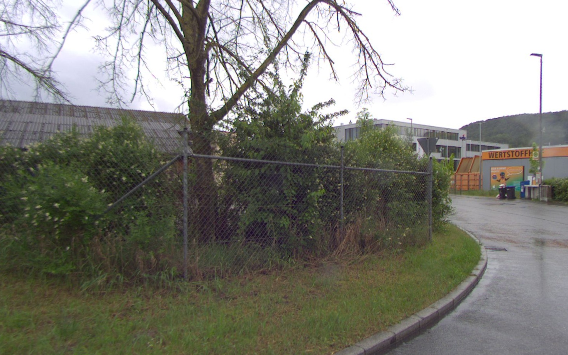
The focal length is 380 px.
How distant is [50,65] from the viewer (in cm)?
490

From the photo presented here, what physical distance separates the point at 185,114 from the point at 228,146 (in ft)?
3.13

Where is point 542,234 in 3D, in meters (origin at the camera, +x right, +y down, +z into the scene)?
(7.78, 1.65, 11.22)

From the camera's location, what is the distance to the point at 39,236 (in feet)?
17.6

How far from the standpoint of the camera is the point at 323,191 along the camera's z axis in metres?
6.20

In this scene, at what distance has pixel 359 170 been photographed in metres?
7.90

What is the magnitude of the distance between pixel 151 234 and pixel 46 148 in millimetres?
3211

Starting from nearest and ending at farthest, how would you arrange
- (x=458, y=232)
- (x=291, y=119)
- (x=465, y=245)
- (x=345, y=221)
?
1. (x=291, y=119)
2. (x=345, y=221)
3. (x=465, y=245)
4. (x=458, y=232)

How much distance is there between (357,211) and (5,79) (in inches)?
344

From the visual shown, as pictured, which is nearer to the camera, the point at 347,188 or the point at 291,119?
the point at 291,119

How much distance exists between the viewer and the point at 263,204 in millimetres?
6413

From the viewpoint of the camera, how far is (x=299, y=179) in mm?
6527

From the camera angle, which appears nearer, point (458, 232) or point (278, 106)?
point (278, 106)

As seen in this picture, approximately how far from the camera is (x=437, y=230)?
35.5ft

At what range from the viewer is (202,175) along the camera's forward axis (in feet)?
22.9

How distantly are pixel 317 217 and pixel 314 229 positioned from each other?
0.60 meters

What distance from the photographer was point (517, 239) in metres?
10.5

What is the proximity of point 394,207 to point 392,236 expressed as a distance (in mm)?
632

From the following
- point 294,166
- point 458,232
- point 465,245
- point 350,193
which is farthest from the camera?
point 458,232

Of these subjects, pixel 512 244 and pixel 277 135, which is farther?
pixel 512 244

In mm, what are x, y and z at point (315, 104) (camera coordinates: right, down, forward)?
(592, -1309, 7201)

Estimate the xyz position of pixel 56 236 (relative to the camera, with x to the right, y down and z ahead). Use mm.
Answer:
(-3047, 772, 5264)

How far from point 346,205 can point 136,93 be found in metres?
4.80
